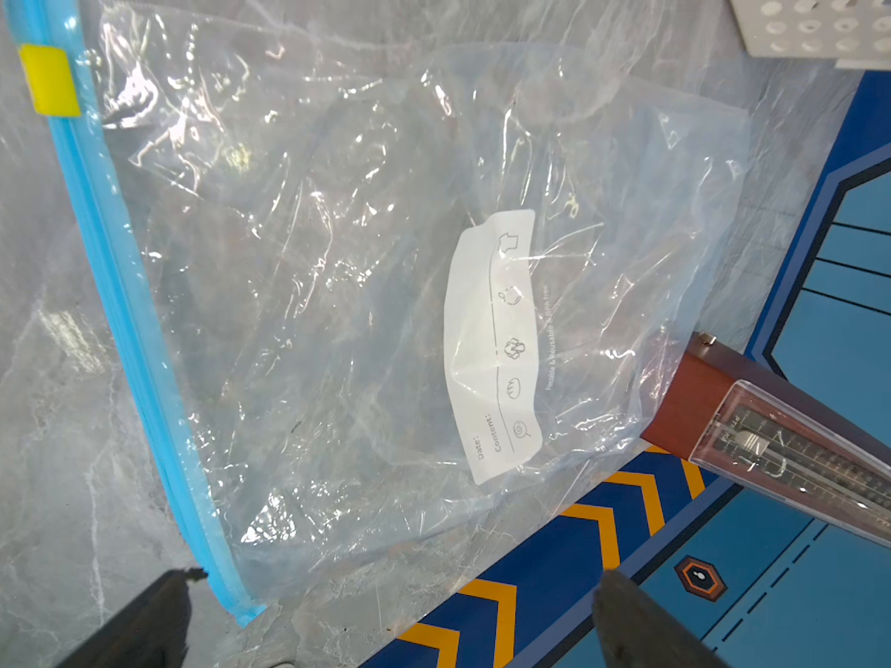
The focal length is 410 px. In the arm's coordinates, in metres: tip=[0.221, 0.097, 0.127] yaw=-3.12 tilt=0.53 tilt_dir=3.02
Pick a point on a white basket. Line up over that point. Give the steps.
White basket: at (876, 34)
Spot straight below the gripper: (263, 355)
Error right in the image ~ 0.299 m
Error up in the image ~ 0.117 m
Image right, in the arm's axes = (cos(yaw), sin(yaw)) = (cos(-3.12), sin(-3.12)) = (-1.000, -0.022)
Image up, in the arm's axes = (-sin(yaw), cos(yaw)) = (0.022, -1.000)
Move = error right * image right + error up * image up = 0.299 * (-1.000, -0.022) + 0.117 * (0.022, -1.000) = (-0.296, -0.124) m
Goal = tip + move = (0.221, 0.097) + (-0.296, -0.124) = (-0.075, -0.027) m
Distance to move = sqrt((-0.296)**2 + (-0.124)**2) = 0.321 m
Lined up to begin with (within 0.02 m)? 0.321 >= 0.02, so no
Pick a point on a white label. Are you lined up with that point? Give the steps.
White label: at (492, 345)
Spot straight below the gripper: (263, 355)
Error right in the image ~ 0.120 m
Error up in the image ~ -0.018 m, ignoring height (the point only appears above the landing spot because of the viewpoint)
Image right, in the arm's axes = (cos(yaw), sin(yaw)) = (cos(-3.12), sin(-3.12)) = (-1.000, -0.022)
Image up, in the arm's axes = (-sin(yaw), cos(yaw)) = (0.022, -1.000)
Move = error right * image right + error up * image up = 0.120 * (-1.000, -0.022) + (-0.018) * (0.022, -1.000) = (-0.120, 0.015) m
Goal = tip + move = (0.221, 0.097) + (-0.120, 0.015) = (0.101, 0.112) m
Distance to move = sqrt((-0.120)**2 + 0.015**2) = 0.121 m
Lined up (within 0.02 m)? 0.121 >= 0.02, so no
